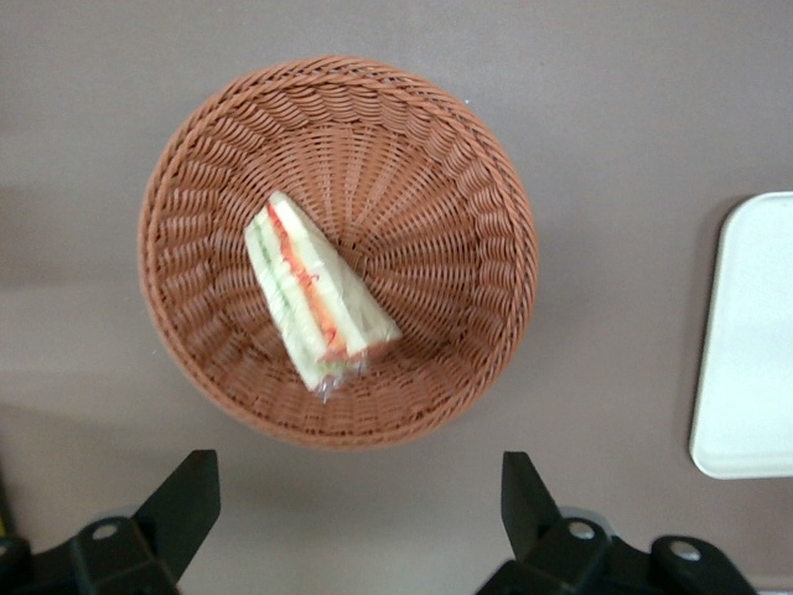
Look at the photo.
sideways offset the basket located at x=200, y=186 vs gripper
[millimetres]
Just about 136 millimetres to the left.

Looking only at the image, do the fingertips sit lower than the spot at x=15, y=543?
No.

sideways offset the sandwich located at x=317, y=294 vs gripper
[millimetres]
Just about 40 millimetres to the left.

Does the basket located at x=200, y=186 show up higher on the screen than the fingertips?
Yes.

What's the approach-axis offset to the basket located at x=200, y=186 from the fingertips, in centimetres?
21.6 centimetres more.

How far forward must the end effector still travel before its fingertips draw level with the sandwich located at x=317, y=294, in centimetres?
15.5 centimetres along the approach axis.

